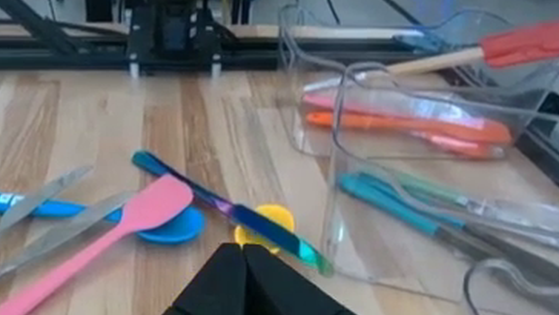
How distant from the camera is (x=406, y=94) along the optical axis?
0.578 meters

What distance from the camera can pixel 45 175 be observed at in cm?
43.6

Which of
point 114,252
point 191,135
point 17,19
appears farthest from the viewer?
point 17,19

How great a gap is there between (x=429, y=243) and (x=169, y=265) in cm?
21.4

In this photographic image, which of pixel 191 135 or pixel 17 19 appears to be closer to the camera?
pixel 191 135

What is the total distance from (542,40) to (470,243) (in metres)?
0.237

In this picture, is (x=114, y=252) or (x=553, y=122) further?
(x=553, y=122)

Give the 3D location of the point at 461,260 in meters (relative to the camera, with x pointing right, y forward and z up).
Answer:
(0.141, 0.421, -0.082)

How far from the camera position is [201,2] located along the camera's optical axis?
0.644 meters

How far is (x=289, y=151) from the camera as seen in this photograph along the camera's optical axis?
0.525m

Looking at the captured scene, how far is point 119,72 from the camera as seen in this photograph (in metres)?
0.635

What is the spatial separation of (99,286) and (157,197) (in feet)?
0.296

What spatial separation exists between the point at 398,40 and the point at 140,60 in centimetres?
37.9

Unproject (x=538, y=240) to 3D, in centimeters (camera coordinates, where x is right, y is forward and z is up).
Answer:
(21.2, 45.5, -7.0)

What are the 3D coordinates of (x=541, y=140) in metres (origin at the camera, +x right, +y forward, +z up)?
(0.266, 0.569, 0.016)

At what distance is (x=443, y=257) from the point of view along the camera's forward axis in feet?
1.382

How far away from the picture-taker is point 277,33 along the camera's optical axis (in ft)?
2.591

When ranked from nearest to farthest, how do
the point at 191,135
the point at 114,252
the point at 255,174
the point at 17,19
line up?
the point at 114,252 → the point at 255,174 → the point at 191,135 → the point at 17,19

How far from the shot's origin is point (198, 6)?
64.5 centimetres

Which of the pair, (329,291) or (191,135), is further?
(191,135)

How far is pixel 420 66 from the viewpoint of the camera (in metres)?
0.576

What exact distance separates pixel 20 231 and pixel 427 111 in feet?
1.405

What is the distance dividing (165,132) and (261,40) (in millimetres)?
255
